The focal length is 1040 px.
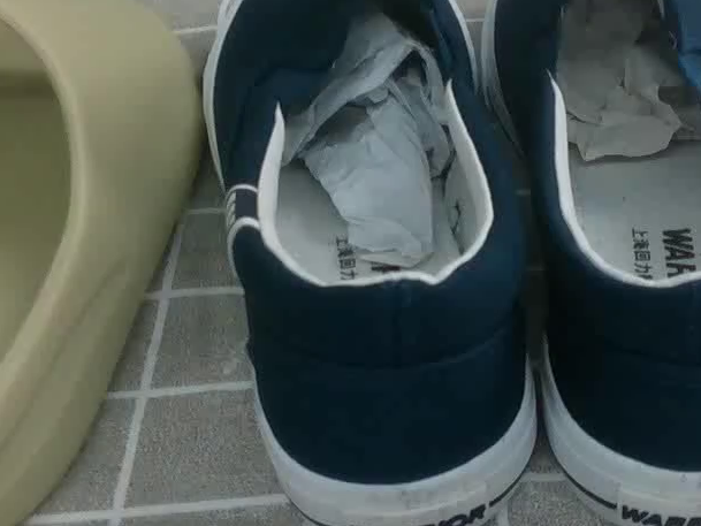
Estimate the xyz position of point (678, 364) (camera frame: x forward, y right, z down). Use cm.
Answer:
(21.9, 7.1, 2.2)

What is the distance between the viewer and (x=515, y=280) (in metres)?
0.23

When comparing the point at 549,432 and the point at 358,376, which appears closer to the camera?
the point at 358,376

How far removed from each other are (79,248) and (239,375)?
5.7 cm

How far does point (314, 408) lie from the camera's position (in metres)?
0.23

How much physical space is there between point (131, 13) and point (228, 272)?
0.11 metres

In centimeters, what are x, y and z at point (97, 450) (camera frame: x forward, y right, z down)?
(29.5, -6.9, 5.2)

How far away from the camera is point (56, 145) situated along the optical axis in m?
0.37

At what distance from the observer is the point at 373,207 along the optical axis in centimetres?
30.1

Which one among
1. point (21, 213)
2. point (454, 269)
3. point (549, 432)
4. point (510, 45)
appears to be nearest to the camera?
point (454, 269)

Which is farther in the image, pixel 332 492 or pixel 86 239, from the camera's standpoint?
pixel 86 239

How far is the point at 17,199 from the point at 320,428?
6.72 inches

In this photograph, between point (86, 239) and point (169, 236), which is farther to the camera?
point (169, 236)

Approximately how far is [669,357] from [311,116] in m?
0.13

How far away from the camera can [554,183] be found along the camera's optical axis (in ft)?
0.81

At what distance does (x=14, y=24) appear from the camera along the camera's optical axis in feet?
1.04

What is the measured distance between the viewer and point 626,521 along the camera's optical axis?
0.25m

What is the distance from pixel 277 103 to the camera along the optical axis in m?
0.28

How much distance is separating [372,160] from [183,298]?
0.256ft

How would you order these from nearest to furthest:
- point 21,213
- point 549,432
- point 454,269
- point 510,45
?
point 454,269 → point 549,432 → point 510,45 → point 21,213

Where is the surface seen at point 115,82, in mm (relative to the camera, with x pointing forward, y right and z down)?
(339, -73, -57)

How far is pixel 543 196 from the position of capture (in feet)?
0.82

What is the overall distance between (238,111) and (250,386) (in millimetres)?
79
